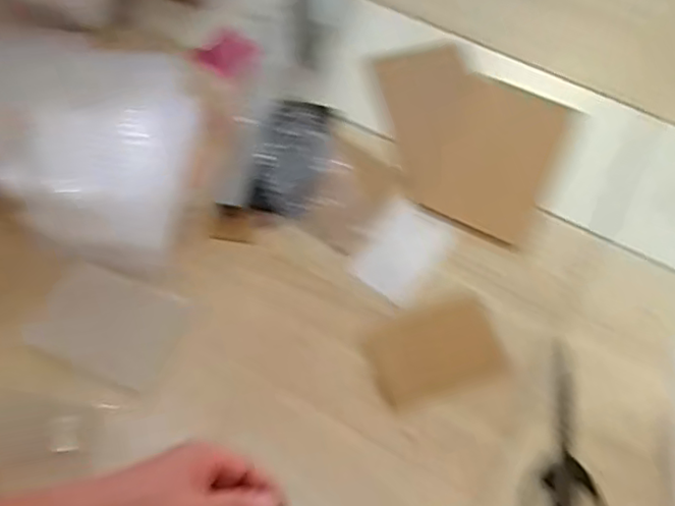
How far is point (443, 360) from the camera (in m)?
0.737
